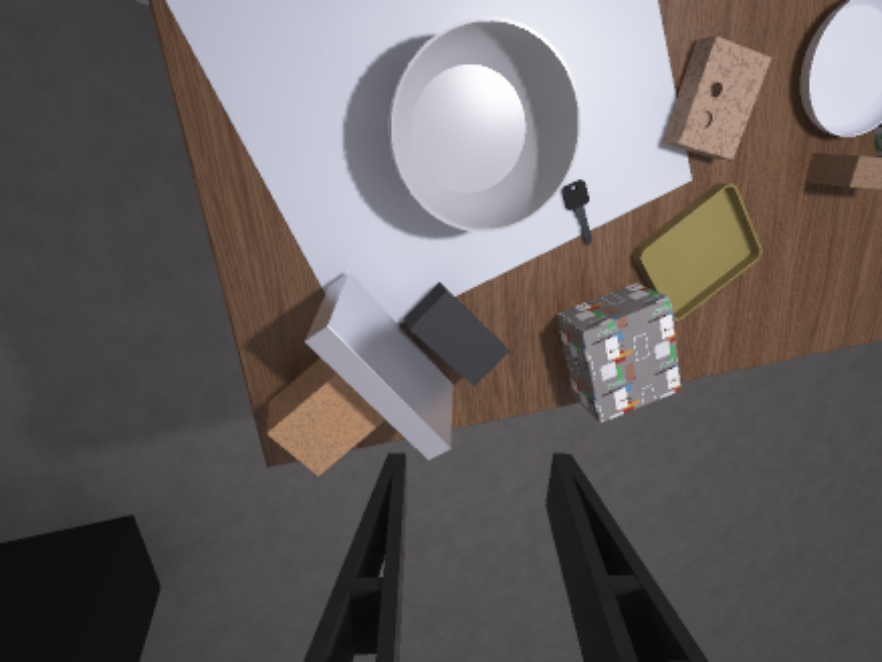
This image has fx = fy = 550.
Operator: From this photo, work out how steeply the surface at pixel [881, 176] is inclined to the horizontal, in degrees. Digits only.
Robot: 0
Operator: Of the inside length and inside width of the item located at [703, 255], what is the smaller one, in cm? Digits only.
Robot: 7.8
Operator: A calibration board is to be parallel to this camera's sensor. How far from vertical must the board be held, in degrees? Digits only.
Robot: 66
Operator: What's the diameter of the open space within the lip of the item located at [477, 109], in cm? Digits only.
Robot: 12.7
